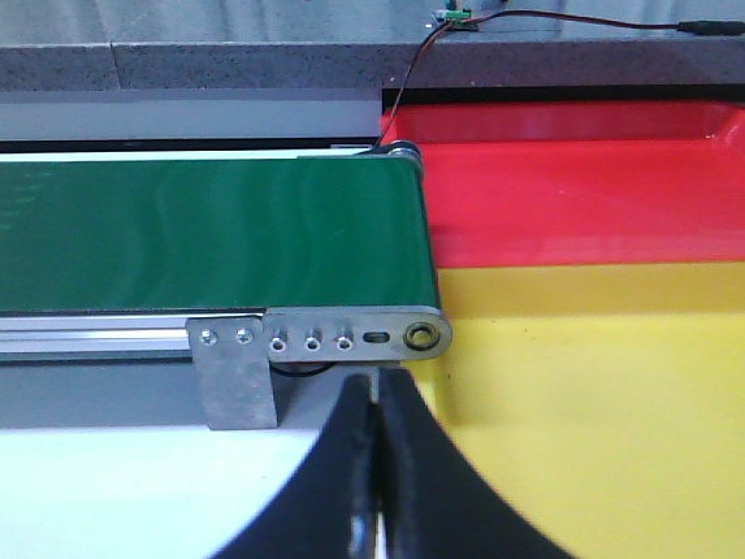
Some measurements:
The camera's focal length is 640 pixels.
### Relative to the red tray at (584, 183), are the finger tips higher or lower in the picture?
In the picture, the finger tips appear lower than the red tray at (584, 183).

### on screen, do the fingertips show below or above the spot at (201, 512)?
In the picture, the fingertips are above the spot at (201, 512).

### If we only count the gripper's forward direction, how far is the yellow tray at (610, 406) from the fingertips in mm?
Estimated 173 millimetres.

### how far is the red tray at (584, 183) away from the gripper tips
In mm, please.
Something like 438 millimetres.

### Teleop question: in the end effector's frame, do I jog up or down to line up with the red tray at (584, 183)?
You'd move down.

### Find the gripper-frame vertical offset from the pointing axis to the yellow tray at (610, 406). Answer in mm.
It's 114 millimetres down.

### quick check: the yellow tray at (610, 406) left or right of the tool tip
I'm going with right.

